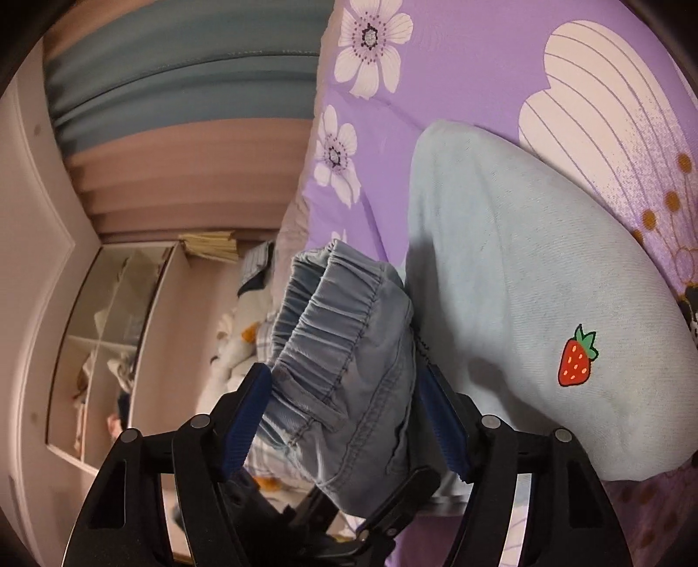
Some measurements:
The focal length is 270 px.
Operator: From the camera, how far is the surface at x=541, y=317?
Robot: 0.09 metres
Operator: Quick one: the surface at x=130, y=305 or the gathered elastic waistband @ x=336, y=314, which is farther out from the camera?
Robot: the surface at x=130, y=305
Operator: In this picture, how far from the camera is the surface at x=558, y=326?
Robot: 0.08 metres
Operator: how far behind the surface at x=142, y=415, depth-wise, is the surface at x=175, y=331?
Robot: 0.42 metres
